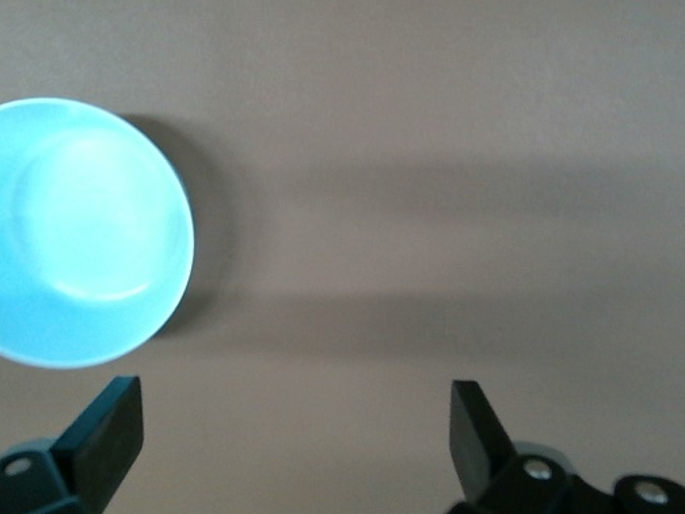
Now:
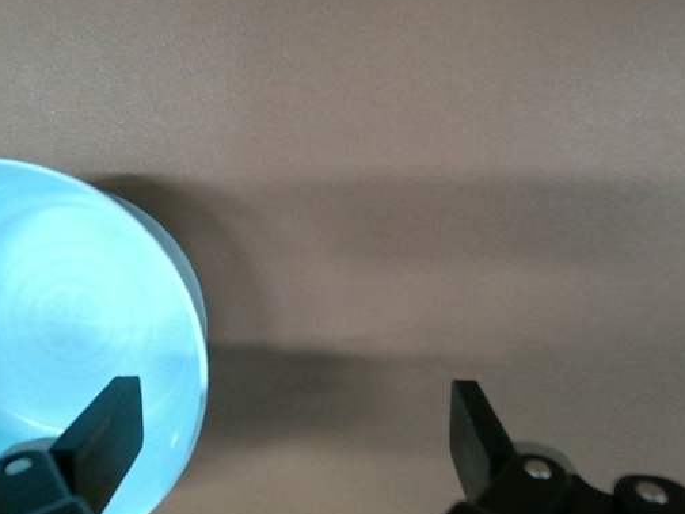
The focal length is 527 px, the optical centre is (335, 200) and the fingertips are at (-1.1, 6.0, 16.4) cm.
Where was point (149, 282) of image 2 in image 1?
[152, 190]
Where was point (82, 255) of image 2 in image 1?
[103, 172]
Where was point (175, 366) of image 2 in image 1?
[172, 245]
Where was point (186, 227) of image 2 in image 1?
[178, 152]
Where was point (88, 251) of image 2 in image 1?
[108, 169]
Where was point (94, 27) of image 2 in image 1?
[104, 9]
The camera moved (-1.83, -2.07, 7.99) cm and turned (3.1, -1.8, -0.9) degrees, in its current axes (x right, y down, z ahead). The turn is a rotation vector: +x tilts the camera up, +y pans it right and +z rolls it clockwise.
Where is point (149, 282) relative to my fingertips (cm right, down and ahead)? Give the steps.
In image 1: (152, 190)
Lens distortion: small
Without the rotation = (152, 190) rotated by (-3.1, 1.8, 0.9) degrees = (170, 216)
Shift in y = 216 − 282 = -66 px
Pixels from centre = 216 − 200 = 16 px
Depth = (focal length × move down − pixels from centre × move ahead) ÷ shift = (527 × (-2.07) − 16 × 7.99) ÷ (-66) = (-1090.89 − 127.84) ÷ (-66) = -1218.73 ÷ (-66) = 18.5 cm
Right of the camera = (x − centre x) × depth ÷ focal length = (149 − 335) × 18.5 ÷ 527 = -6.5 cm
Down from the camera = (y − centre y) × depth ÷ focal length = (282 − 200) × 18.5 ÷ 527 = 2.9 cm
Offset = (right, down, depth) − fingertips = (-6.5, 2.9, 18.5) − (-1.1, 6.0, 16.4) = (-5.4, -3.1, 2.1) cm
Would the fingertips close on that exact spot? no
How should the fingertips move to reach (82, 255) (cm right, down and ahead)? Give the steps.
In image 1: (103, 172)
Lens distortion: small
Without the rotation = (103, 172) rotated by (-3.1, 1.8, 0.9) degrees = (123, 197)
Shift in y = 197 − 255 = -58 px
Pixels from centre = 197 − 200 = -3 px
Depth = (focal length × move down − pixels from centre × move ahead) ÷ shift = (527 × (-2.07) − (-3) × 7.99) ÷ (-58) = (-1090.89 − (-23.97)) ÷ (-58) = -1066.92 ÷ (-58) = 18.4 cm
Right of the camera = (x − centre x) × depth ÷ focal length = (82 − 335) × 18.4 ÷ 527 = -8.8 cm
Down from the camera = (y − centre y) × depth ÷ focal length = (255 − 200) × 18.4 ÷ 527 = 1.9 cm
Offset = (right, down, depth) − fingertips = (-8.8, 1.9, 18.4) − (-1.1, 6.0, 16.4) = (-7.7, -4.1, 2.0) cm
Would the fingertips close on that exact spot? no
